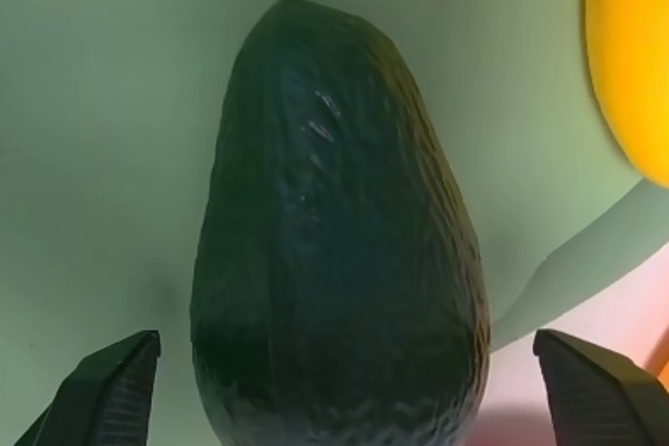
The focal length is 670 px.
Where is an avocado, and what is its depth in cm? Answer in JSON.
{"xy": [341, 324], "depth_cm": 10.8}
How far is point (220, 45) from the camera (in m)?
0.135
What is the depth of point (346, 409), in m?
0.111
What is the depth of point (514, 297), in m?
0.213
